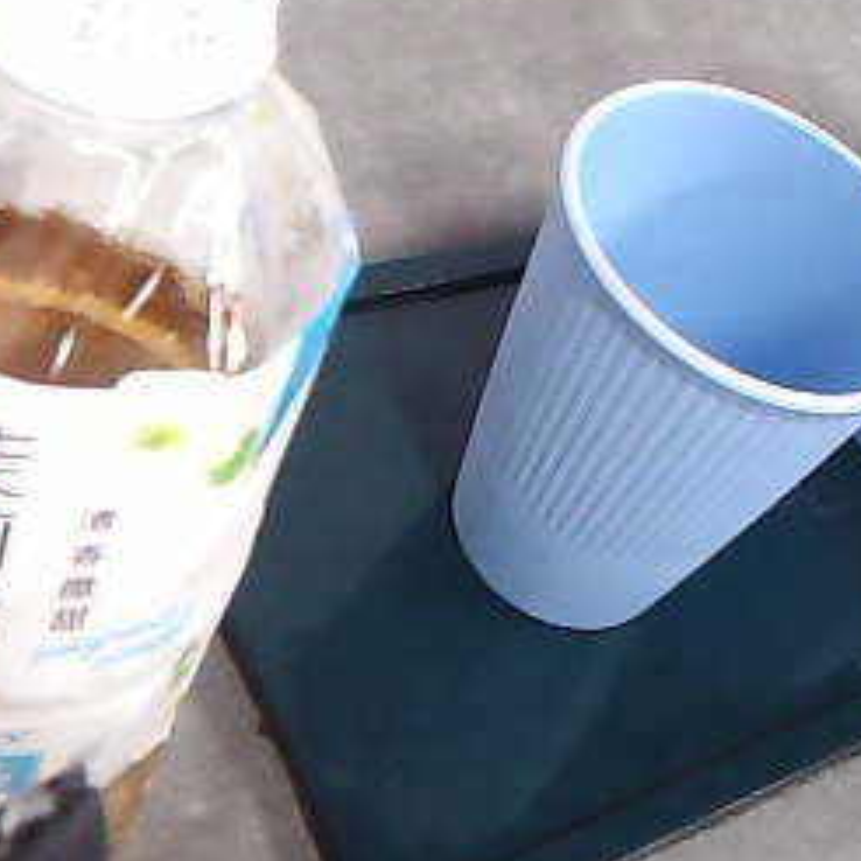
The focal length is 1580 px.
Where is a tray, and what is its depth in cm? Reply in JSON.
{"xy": [558, 775], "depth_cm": 34.6}
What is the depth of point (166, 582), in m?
0.20
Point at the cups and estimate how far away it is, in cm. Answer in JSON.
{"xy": [680, 355], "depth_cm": 28.3}
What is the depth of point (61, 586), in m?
0.19
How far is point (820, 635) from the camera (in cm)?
39.9
